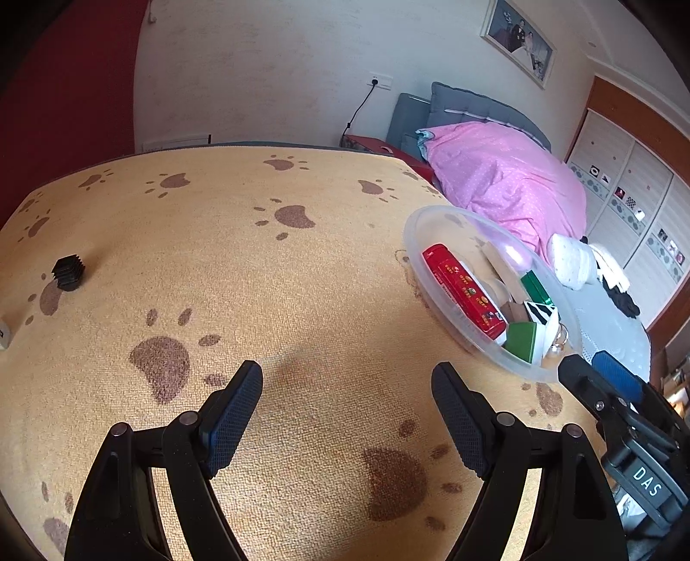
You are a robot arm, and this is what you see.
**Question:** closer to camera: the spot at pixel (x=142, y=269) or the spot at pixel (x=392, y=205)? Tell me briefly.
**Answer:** The spot at pixel (x=142, y=269), I think.

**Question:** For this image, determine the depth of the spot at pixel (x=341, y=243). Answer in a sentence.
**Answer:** It's about 24 centimetres away.

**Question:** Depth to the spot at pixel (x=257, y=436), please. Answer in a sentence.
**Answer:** The camera is 12 centimetres from the spot at pixel (x=257, y=436).

